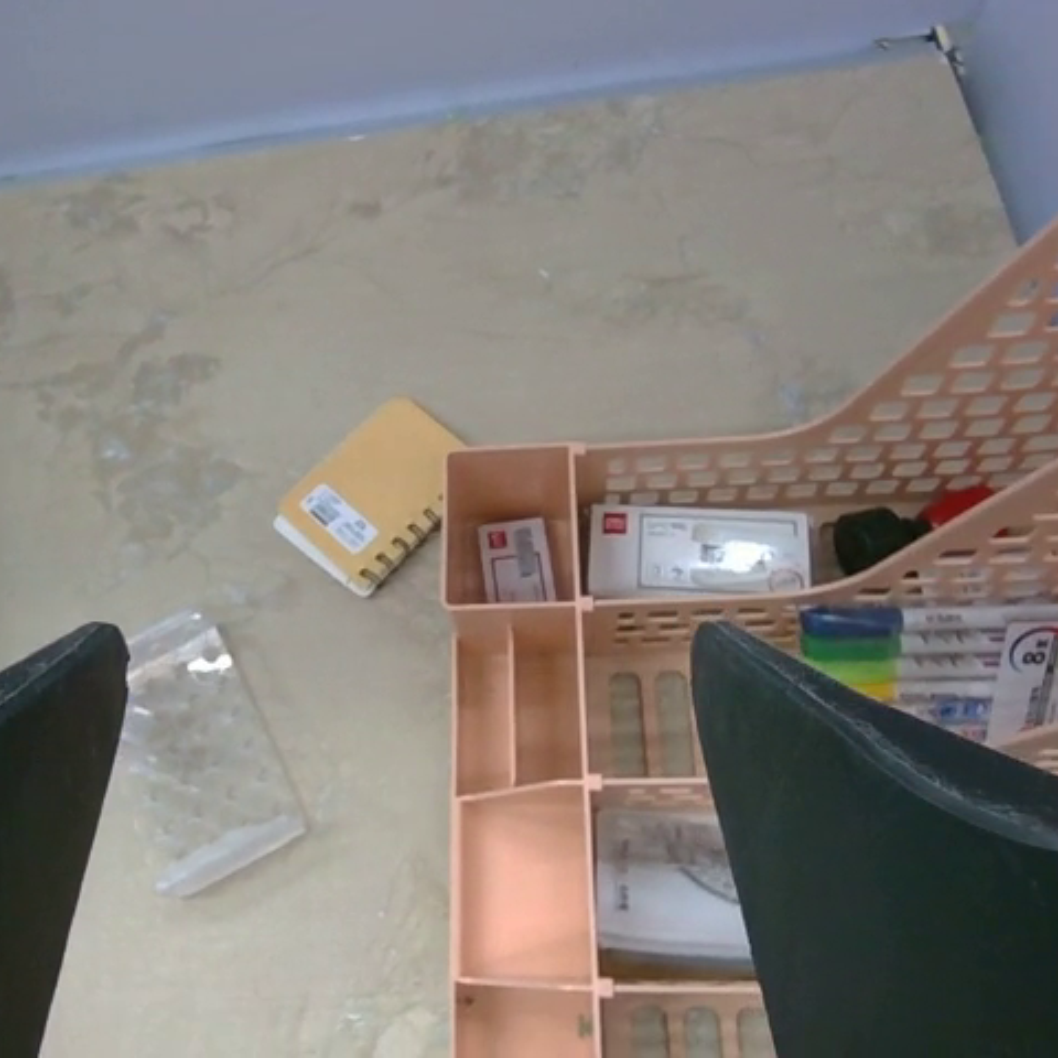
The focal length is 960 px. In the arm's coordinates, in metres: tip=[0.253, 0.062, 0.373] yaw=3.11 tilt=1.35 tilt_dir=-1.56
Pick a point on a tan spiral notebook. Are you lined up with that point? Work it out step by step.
Tan spiral notebook: at (362, 508)
Spot straight below the gripper: (525, 885)
Error right in the picture ~ -0.085 m
Error up in the picture ~ 0.208 m
Picture right, in the arm's axes = (cos(yaw), sin(yaw)) = (cos(3.11), sin(3.11)) = (-1.000, 0.032)
Picture up, in the arm's axes = (-sin(yaw), cos(yaw)) = (-0.032, -1.000)
Move = error right * picture right + error up * picture up = -0.085 * (-1.000, 0.032) + 0.208 * (-0.032, -1.000) = (0.078, -0.211) m
Goal = tip + move = (0.253, 0.062) + (0.078, -0.211) = (0.331, -0.149) m
Distance to move = sqrt(0.078**2 + (-0.211)**2) = 0.225 m
Lined up (within 0.02 m)? 0.225 >= 0.02, so no
